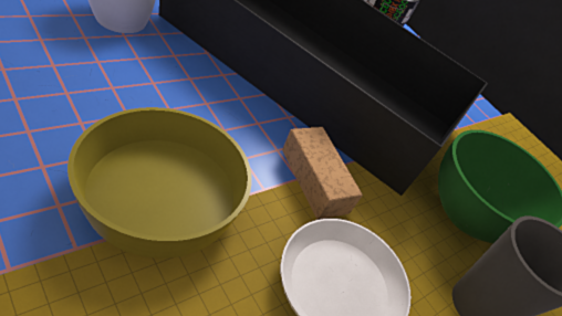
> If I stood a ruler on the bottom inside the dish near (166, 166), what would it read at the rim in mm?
28 mm.
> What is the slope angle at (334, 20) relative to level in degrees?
90°.
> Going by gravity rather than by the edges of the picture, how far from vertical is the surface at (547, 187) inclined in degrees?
4°.
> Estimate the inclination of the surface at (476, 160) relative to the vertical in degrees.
25°.
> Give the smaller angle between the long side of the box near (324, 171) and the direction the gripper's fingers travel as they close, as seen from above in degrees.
65°.
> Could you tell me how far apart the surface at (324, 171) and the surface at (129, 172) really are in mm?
152 mm.
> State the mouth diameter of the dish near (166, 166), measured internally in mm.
115 mm.
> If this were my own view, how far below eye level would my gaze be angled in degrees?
44°.
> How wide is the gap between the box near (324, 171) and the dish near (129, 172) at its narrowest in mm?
55 mm.
